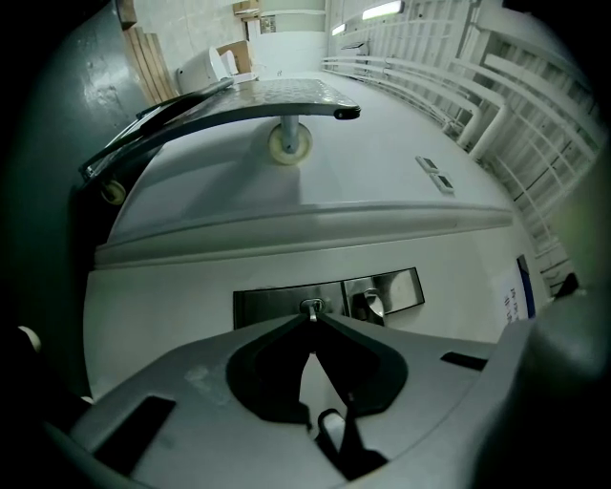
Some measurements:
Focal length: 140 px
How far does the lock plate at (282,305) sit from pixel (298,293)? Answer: My estimate is 0.030m.
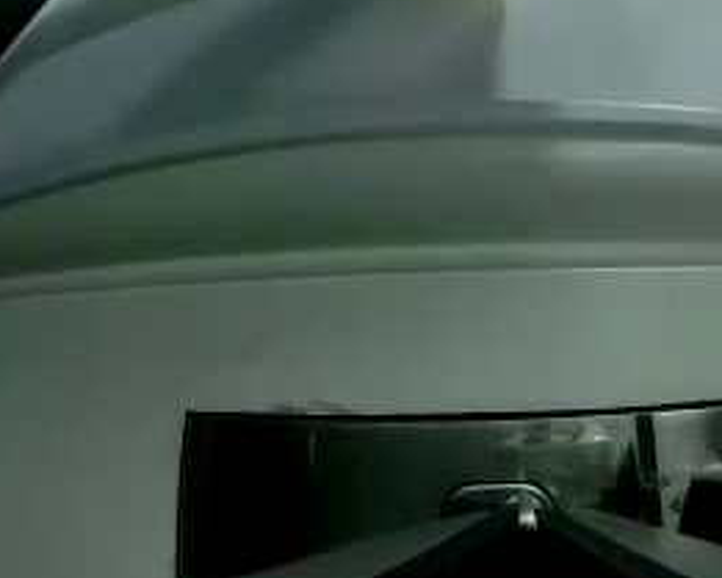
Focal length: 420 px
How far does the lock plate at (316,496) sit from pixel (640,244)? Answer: My estimate is 0.179m.
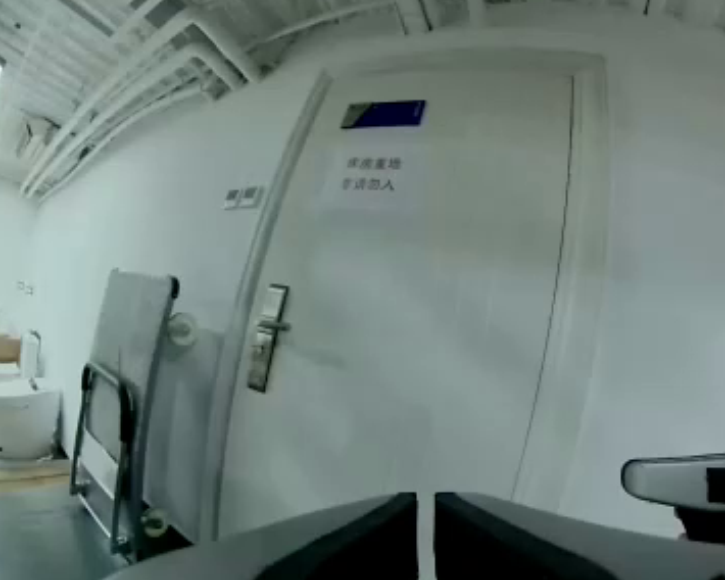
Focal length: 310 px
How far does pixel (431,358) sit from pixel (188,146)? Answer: My estimate is 1.750m.
